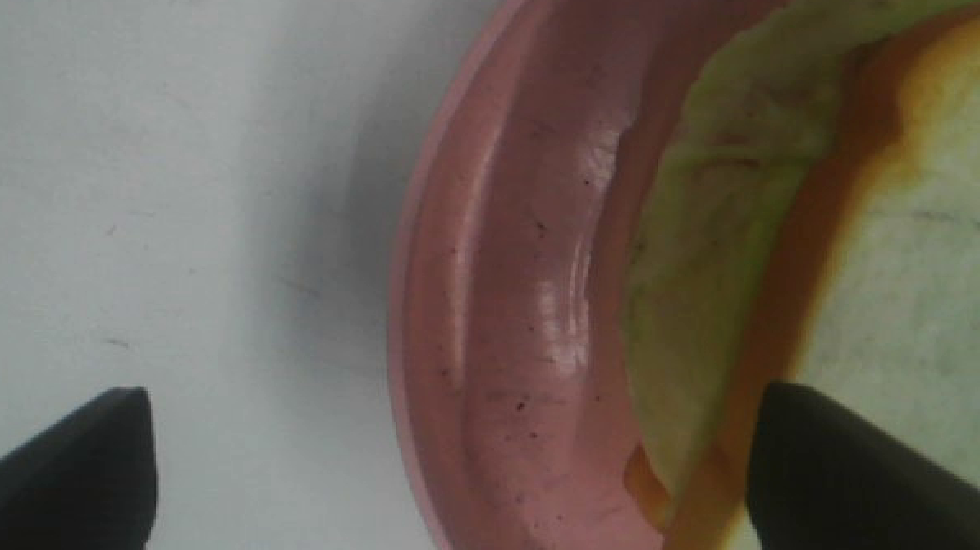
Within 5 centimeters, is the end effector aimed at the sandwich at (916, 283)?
No

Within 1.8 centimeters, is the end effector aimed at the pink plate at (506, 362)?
No

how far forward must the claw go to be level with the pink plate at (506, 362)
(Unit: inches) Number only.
2.7

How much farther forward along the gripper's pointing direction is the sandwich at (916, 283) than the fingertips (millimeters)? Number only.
29

